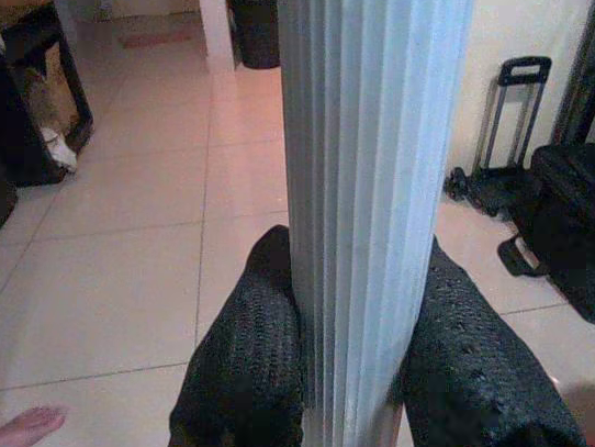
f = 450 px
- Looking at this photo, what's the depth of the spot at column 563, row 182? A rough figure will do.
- 106 centimeters.
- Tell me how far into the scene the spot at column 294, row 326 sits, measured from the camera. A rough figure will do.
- 7 centimeters.
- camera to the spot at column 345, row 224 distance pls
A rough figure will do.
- 6 centimeters.
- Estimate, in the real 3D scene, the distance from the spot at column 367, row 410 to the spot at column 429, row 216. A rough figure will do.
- 4 centimeters.
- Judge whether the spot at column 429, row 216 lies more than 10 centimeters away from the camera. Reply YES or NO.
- NO.
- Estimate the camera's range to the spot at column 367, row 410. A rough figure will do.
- 8 centimeters.
